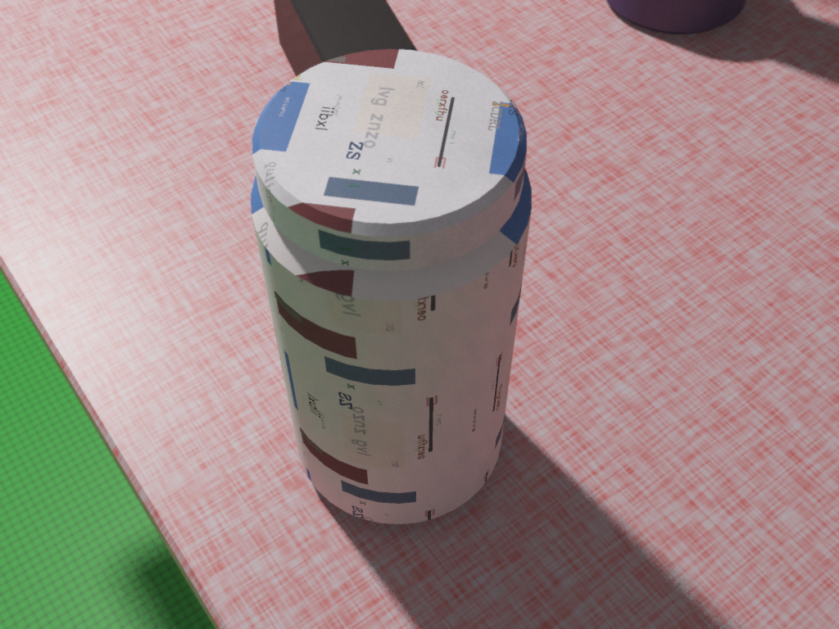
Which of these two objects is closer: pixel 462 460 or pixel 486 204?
pixel 486 204

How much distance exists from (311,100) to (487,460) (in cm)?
13.0

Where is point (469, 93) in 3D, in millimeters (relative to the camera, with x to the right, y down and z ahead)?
(12, -52, 229)

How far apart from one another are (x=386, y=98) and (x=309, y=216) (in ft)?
0.132

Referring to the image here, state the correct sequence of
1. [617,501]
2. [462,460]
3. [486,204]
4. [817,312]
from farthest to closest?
[817,312]
[617,501]
[462,460]
[486,204]

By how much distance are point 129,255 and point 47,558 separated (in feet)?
2.432

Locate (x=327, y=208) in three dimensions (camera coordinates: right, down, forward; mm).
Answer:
(-20, -23, 206)

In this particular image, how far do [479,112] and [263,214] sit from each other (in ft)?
0.184

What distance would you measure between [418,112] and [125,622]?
2.875ft

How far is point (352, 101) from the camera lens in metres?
0.227

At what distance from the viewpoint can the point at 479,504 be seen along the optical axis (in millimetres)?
315

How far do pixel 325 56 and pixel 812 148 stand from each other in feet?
0.700

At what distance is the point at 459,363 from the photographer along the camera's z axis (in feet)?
0.795

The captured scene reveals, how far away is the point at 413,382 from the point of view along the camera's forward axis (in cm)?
24.2

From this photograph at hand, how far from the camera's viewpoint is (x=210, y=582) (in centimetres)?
29.8

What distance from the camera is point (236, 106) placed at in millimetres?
437

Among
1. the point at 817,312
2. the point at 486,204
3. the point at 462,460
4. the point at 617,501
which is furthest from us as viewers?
the point at 817,312

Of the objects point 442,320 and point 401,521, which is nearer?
point 442,320

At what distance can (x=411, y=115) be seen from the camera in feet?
0.735

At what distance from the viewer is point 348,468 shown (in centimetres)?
28.2

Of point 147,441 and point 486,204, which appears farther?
point 147,441

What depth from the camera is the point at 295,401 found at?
27.7 centimetres

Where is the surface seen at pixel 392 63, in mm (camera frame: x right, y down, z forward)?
(-7, -61, 236)
